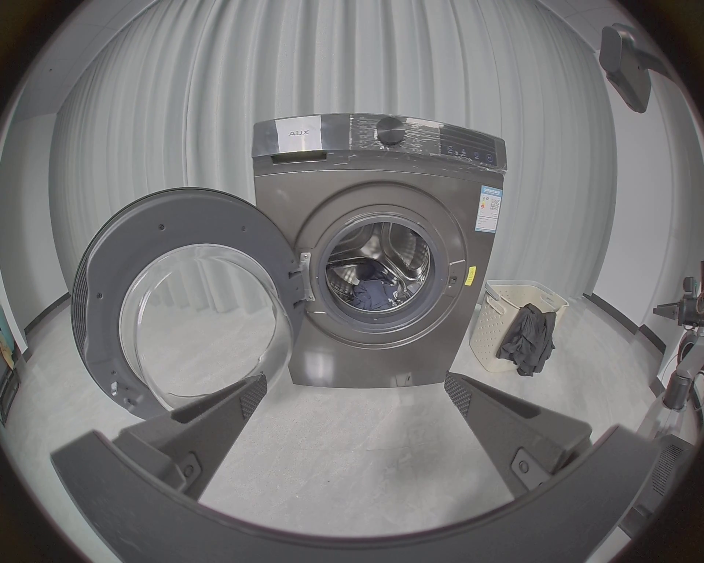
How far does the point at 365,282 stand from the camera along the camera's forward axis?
2.279 feet

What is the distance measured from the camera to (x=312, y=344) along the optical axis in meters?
0.561

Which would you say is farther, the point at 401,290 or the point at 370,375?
the point at 401,290

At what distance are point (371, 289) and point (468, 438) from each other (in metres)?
0.620

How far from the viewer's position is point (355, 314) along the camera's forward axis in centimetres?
57.2

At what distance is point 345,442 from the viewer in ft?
1.584

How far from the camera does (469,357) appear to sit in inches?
30.75

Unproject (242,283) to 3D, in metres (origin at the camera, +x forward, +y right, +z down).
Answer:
(1.014, -0.634, 0.018)

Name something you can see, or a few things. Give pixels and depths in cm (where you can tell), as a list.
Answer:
- grey washing machine [381,249]: 73.2 cm
- dark blue garment [371,294]: 63.6 cm
- black garment [529,341]
- cream laundry basket [512,308]: 55.9 cm

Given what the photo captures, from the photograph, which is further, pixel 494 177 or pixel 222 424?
pixel 494 177

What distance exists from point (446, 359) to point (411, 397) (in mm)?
196

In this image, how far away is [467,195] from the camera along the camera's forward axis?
371mm

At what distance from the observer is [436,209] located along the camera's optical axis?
396 millimetres

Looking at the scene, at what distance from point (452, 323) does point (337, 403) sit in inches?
18.90

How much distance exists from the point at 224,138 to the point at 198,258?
0.910 meters

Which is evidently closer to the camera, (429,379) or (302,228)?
(302,228)

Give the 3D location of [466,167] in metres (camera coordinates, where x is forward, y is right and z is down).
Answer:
(0.341, 0.252, -0.250)

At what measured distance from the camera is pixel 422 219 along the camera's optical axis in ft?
1.347
